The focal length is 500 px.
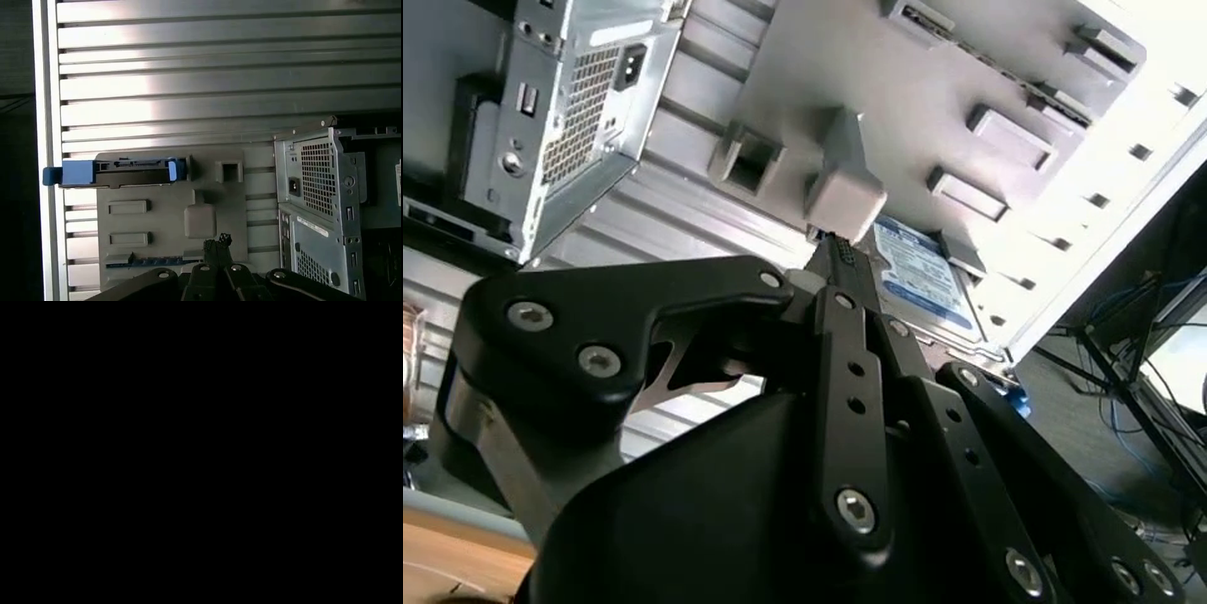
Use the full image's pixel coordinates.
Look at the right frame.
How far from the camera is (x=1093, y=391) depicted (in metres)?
1.34

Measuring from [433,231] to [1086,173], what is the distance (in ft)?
1.27

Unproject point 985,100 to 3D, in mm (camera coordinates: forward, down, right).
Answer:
(319, -128, 117)

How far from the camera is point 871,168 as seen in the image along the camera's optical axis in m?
0.35

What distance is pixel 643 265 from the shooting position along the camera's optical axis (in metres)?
0.10

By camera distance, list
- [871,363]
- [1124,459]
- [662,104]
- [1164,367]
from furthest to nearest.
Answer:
[1124,459] > [1164,367] > [662,104] > [871,363]

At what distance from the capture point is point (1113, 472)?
1.66 m

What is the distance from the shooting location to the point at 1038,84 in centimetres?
31.2

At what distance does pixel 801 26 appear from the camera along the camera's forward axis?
304 mm

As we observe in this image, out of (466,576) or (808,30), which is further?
(466,576)

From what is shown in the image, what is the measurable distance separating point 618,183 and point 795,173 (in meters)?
0.12

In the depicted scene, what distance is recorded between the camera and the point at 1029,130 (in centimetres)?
32.6

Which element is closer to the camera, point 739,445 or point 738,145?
point 739,445

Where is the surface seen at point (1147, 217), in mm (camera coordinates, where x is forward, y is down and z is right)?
(364, -60, 254)

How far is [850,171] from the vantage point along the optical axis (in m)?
0.21

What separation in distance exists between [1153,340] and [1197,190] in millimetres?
375

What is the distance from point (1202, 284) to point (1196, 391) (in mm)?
330
